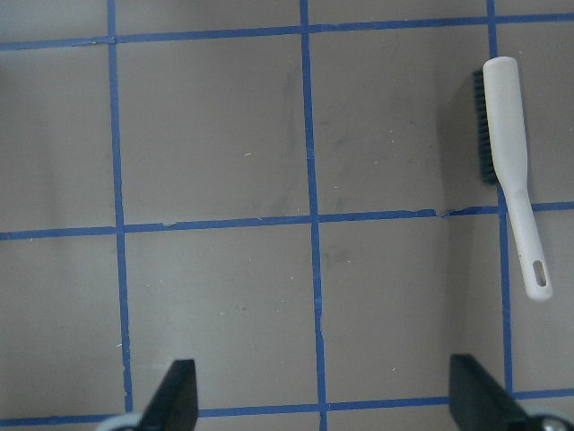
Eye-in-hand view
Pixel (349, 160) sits 522 mm from the camera.
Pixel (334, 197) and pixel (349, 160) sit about 50 mm from each other.
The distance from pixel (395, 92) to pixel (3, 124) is 493 mm.
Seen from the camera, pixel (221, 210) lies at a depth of 523 mm.
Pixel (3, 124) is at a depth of 521 mm.
